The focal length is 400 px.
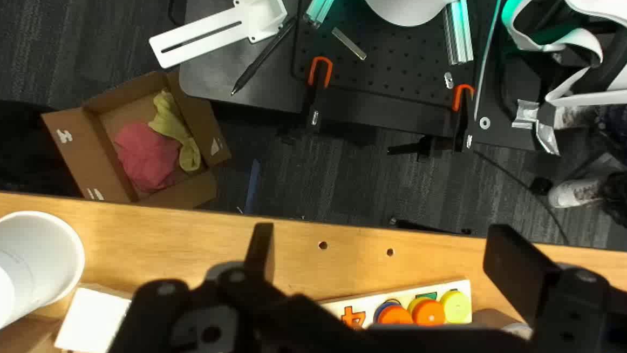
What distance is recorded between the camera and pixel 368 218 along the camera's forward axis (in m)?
1.425

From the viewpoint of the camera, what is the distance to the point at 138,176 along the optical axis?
3.598 ft

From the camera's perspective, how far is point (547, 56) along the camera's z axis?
556 millimetres

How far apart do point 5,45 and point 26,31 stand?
70 millimetres

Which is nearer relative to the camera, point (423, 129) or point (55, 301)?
point (55, 301)

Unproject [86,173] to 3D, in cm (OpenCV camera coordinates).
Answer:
(-55.0, -0.7, 95.0)

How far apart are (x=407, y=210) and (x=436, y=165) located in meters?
0.207

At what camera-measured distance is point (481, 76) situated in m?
0.607

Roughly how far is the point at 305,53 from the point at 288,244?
0.883 ft

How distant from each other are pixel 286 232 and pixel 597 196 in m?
1.472

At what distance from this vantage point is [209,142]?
3.370ft

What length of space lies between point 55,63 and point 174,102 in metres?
0.422

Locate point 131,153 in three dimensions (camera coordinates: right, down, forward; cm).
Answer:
(-50.2, -6.3, 108.8)

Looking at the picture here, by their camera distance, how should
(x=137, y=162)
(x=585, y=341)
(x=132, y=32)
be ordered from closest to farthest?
(x=585, y=341)
(x=137, y=162)
(x=132, y=32)

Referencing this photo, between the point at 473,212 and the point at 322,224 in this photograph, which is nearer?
the point at 322,224

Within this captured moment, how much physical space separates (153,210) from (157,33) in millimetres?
1043

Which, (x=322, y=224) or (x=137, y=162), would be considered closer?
(x=322, y=224)

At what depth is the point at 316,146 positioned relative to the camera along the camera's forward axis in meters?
1.358

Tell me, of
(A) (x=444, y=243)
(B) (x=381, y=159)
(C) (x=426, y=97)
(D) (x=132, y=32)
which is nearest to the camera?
(A) (x=444, y=243)

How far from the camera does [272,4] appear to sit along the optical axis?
52.0 cm

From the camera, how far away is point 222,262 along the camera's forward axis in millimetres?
399

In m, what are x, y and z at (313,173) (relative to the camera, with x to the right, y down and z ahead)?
(-0.001, -0.010, 1.360)

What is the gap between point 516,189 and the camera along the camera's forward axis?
159.7cm
